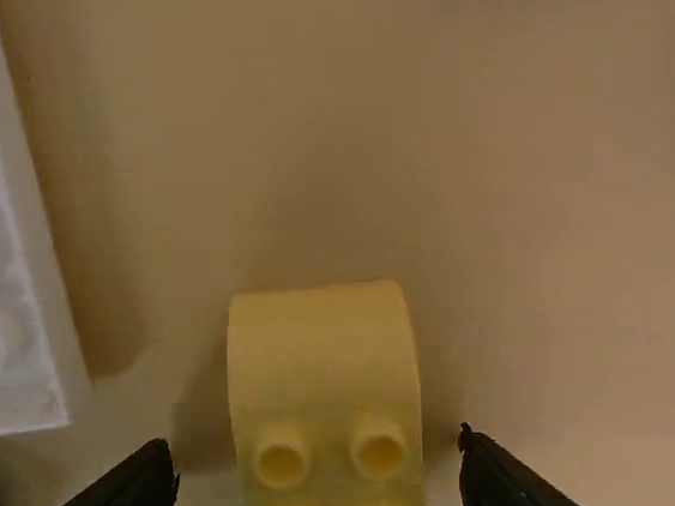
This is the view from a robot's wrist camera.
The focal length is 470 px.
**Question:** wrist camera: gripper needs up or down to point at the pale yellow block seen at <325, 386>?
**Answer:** up

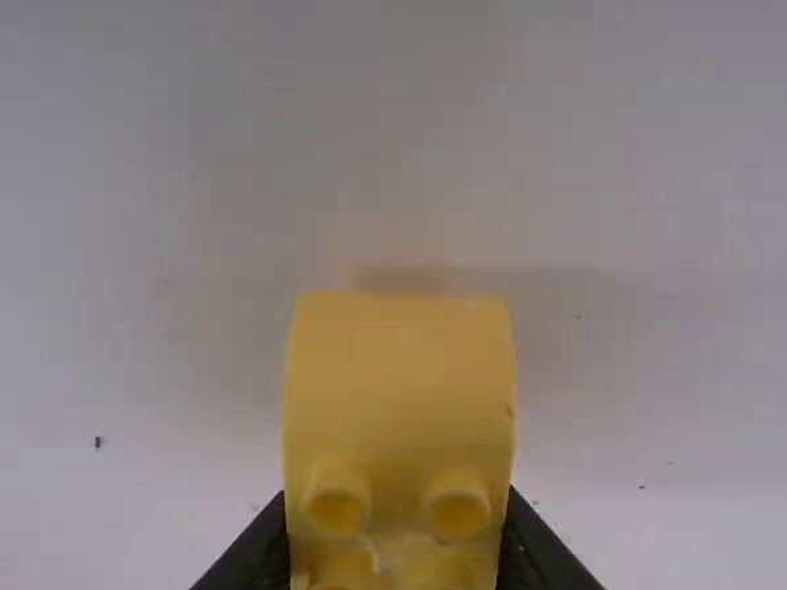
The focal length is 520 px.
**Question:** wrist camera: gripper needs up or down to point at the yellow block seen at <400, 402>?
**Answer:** up

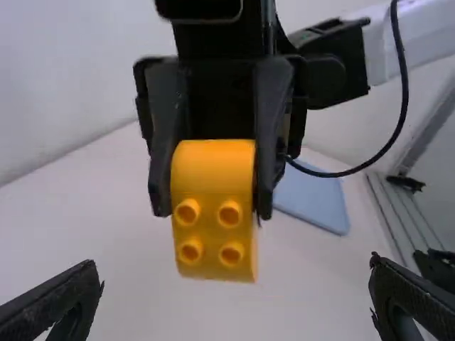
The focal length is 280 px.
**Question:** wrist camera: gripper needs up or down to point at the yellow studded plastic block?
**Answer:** up

